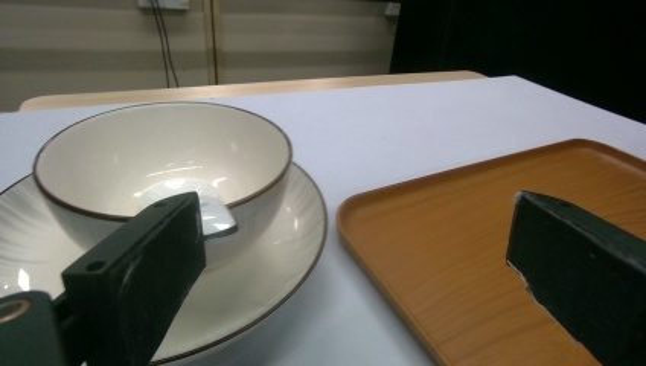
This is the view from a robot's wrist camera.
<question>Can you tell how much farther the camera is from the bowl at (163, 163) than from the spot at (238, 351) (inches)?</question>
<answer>Just about 1.8 in.</answer>
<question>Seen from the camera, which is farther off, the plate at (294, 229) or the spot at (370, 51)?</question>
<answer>the spot at (370, 51)</answer>
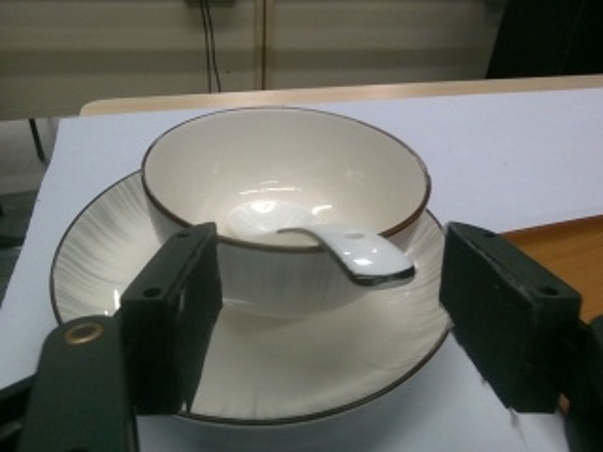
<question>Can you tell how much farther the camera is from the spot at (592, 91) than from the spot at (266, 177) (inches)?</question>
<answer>Just about 11.5 in.</answer>
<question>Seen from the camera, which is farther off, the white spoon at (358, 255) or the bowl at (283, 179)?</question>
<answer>the bowl</answer>
